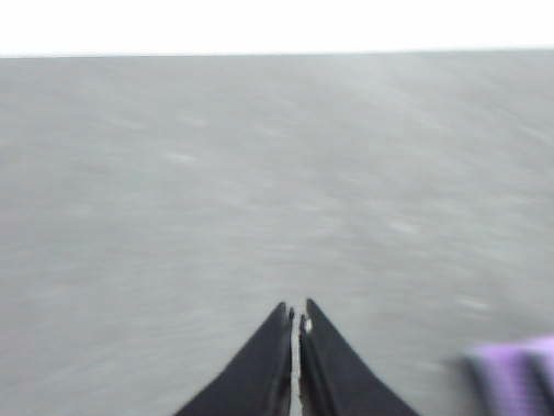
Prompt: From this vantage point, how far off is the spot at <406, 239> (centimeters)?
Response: 39.3

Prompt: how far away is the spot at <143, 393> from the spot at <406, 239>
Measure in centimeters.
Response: 22.3

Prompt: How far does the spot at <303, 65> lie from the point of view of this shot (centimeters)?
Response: 68.9

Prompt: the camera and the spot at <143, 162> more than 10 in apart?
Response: Yep.

